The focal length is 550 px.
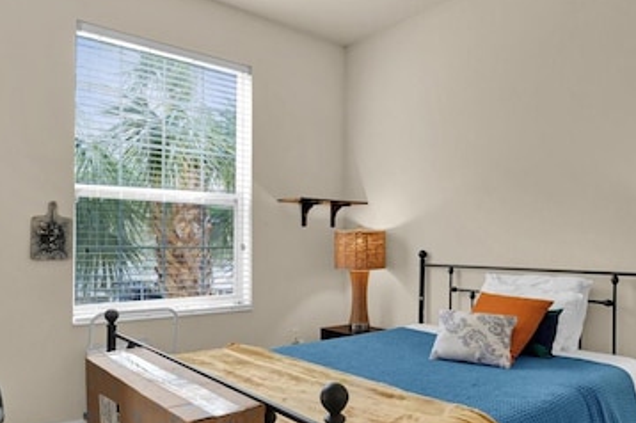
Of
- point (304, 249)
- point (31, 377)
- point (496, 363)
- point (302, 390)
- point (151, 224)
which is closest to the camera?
point (302, 390)

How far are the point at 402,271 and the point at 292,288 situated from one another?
0.88 metres

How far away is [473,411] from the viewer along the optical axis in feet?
5.65

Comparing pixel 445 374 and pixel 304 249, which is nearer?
pixel 445 374

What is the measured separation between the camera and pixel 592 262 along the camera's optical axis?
10.0 ft

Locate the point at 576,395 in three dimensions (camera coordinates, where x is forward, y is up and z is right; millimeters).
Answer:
(2048, -711, 1000)

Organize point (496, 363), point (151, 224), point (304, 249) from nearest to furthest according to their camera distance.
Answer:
point (496, 363) → point (151, 224) → point (304, 249)

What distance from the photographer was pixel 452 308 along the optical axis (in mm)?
3756

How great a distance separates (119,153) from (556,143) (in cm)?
271

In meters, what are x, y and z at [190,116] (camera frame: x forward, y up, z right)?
(3.89, 0.65, -0.87)

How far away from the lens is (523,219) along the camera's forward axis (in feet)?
11.2

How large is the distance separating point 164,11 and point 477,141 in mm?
2253

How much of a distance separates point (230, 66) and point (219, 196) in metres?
0.94

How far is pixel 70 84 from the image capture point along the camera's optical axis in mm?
3341

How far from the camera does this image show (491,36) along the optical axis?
3.64m

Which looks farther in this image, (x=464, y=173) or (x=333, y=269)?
(x=333, y=269)

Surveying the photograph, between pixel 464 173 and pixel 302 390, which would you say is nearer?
pixel 302 390

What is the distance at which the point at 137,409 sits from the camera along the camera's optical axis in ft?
4.74

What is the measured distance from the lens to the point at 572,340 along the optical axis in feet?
9.21

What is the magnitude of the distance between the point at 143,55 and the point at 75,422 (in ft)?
7.64

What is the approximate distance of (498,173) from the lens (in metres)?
3.56

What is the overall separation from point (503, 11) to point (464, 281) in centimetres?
179

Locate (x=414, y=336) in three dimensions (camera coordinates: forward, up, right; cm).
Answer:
(319, -74, 58)
